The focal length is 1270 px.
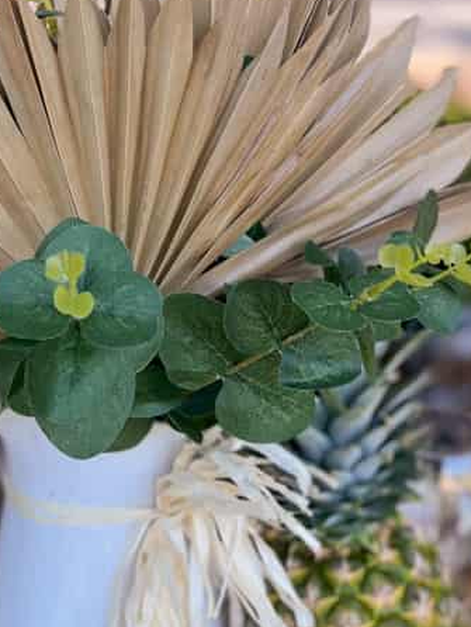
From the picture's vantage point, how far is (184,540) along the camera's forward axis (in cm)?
72

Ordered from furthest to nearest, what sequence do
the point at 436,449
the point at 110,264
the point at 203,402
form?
the point at 436,449 > the point at 203,402 > the point at 110,264

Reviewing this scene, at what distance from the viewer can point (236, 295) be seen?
2.05 ft

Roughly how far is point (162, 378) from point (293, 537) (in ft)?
0.64

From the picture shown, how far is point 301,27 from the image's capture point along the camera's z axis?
2.27 feet

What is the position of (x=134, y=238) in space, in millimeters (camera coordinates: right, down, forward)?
(-53, -39, 657)

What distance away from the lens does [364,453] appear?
0.81 m

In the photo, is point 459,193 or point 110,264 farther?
point 459,193

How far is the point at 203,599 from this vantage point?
73cm

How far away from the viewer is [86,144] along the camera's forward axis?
620 mm

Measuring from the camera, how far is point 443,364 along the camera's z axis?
2.33 metres

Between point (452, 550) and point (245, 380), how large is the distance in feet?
1.31

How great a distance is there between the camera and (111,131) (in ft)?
2.06

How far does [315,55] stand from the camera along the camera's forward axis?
0.69 m

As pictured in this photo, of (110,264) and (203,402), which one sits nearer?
(110,264)

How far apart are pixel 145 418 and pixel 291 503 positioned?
0.18m

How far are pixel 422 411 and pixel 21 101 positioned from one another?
1.63ft

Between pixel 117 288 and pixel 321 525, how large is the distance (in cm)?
30

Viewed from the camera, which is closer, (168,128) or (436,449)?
(168,128)

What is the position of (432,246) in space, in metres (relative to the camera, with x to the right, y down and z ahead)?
(0.10, -0.03, 0.62)

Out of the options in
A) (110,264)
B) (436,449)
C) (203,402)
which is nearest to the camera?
(110,264)

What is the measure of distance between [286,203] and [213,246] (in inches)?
2.0

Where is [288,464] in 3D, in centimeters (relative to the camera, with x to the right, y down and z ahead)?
(3, 8, 71)
